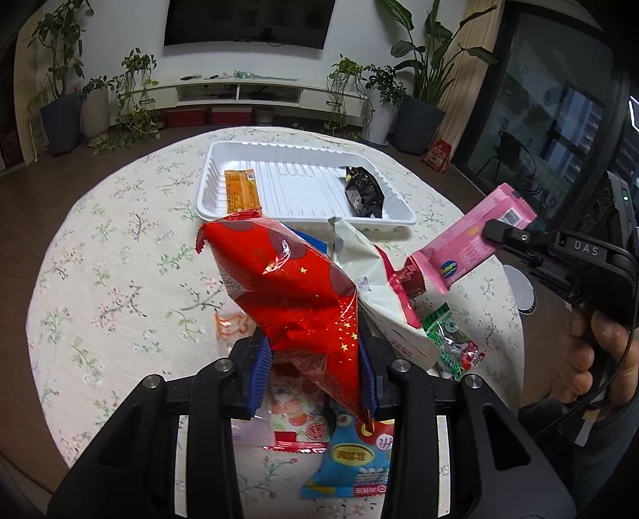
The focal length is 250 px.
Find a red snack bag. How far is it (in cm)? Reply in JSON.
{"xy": [289, 287], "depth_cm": 8.9}
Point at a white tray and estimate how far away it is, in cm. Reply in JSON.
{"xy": [300, 181], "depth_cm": 34.7}
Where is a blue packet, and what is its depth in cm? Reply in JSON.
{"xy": [356, 464], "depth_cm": 10.6}
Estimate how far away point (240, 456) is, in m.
0.113
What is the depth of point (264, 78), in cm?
157.0
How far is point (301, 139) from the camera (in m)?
0.466
